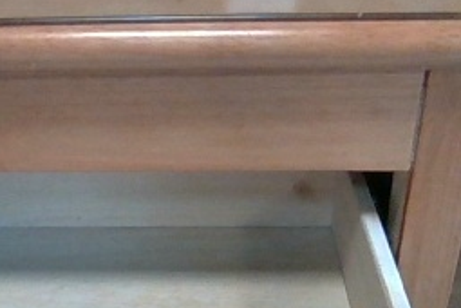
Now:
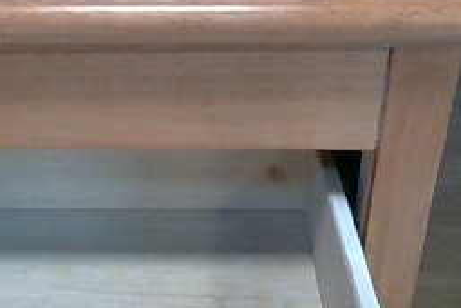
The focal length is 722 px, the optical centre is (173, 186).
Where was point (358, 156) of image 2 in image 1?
[391, 176]
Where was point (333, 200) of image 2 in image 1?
[366, 220]
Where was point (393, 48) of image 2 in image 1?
[429, 70]
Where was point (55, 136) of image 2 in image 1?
[87, 160]
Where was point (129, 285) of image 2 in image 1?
[159, 305]
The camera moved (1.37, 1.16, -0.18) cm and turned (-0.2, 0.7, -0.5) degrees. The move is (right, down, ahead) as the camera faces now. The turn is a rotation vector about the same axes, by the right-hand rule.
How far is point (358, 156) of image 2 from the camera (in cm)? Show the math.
Same point in image 1: (391, 176)
Lens distortion: small
Corrected for the turn = (391, 176) rotated by (0.2, -0.7, 0.5) degrees = (382, 175)
Shift in x = 382 − 358 = 24 px
Pixels from centre = 382 − 173 = 209 px
Depth = (focal length × move right − pixels from centre × move ahead) ÷ shift = (722 × 1.37 − 209 × (-0.18)) ÷ 24 = (989.14 − (-37.62)) ÷ 24 = 1026.76 ÷ 24 = 42.8 cm
